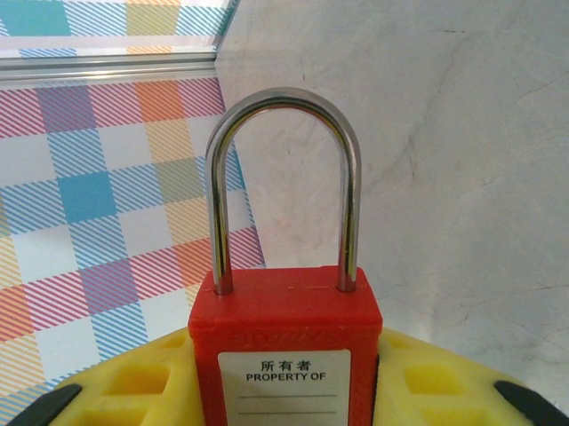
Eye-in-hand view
Operator: how far the steel shackle at pixel [283, 182] from the red padlock at pixel [284, 355]
Give it in cm.
Robot: 49.5
Operator: the depth at the steel shackle at pixel [283, 182]? Give it in cm.
Robot: 56.3
Operator: Say the depth of the spot at [378, 234]. Give it in cm.
Robot: 37.9
Operator: which one closer to camera, the spot at [330, 379] or the spot at [418, 169]?
Robot: spot at [330, 379]
Operator: what depth is the red padlock at pixel [284, 355] at
Give it in cm.
Robot: 7.4
